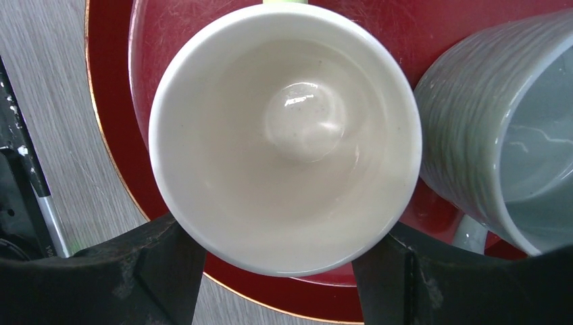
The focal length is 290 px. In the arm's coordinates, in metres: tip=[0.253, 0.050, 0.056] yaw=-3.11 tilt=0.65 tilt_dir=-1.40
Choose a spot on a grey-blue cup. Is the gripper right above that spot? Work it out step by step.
Grey-blue cup: pixel (494, 91)
Spot straight below the gripper: (277, 201)
Error right in the image ~ 0.078 m
Error up in the image ~ 0.054 m
Image right, in the arm's axes = (cos(yaw), sin(yaw)) = (cos(-3.11), sin(-3.11)) = (-1.000, -0.032)
Image up, in the arm's axes = (-sin(yaw), cos(yaw)) = (0.032, -1.000)
Move = error right * image right + error up * image up = 0.078 * (-1.000, -0.032) + 0.054 * (0.032, -1.000) = (-0.076, -0.056) m
New position = tip + move = (0.253, 0.050) + (-0.076, -0.056) = (0.177, -0.006) m
Distance to move = sqrt((-0.076)**2 + (-0.056)**2) = 0.094 m
Lined up (within 0.02 m)? 0.094 >= 0.02, so no
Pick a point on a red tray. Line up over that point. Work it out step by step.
Red tray: pixel (418, 27)
Spot straight below the gripper: (277, 201)
Error right in the image ~ 0.075 m
Error up in the image ~ 0.090 m
Image right, in the arm's axes = (cos(yaw), sin(yaw)) = (cos(-3.11), sin(-3.11)) = (-1.000, -0.032)
Image up, in the arm's axes = (-sin(yaw), cos(yaw)) = (0.032, -1.000)
Move = error right * image right + error up * image up = 0.075 * (-1.000, -0.032) + 0.090 * (0.032, -1.000) = (-0.072, -0.092) m
New position = tip + move = (0.253, 0.050) + (-0.072, -0.092) = (0.181, -0.042) m
Distance to move = sqrt((-0.072)**2 + (-0.092)**2) = 0.117 m
Already lined up (within 0.02 m)? 0.117 >= 0.02, so no
